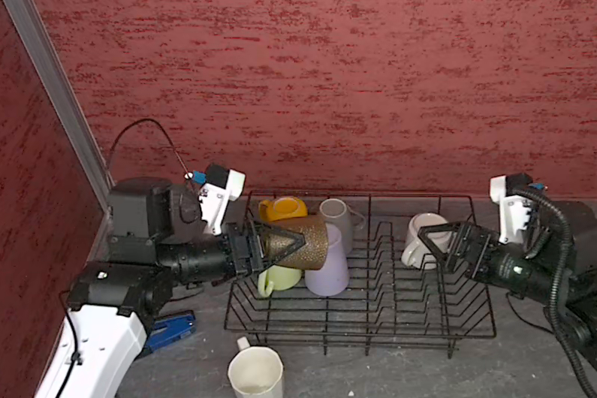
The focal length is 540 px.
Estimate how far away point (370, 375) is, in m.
0.966
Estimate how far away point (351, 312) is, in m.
1.046
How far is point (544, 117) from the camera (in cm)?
110.5
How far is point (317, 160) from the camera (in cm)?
119.2
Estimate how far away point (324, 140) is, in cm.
114.1
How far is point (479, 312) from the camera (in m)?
0.953
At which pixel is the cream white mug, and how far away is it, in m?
(255, 373), 0.902 m
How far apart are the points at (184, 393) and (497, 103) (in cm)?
80.2
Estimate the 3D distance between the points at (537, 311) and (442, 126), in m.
0.417
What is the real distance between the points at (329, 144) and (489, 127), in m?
0.333
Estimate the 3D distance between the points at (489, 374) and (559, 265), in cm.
44.5
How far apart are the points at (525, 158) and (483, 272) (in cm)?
59.3
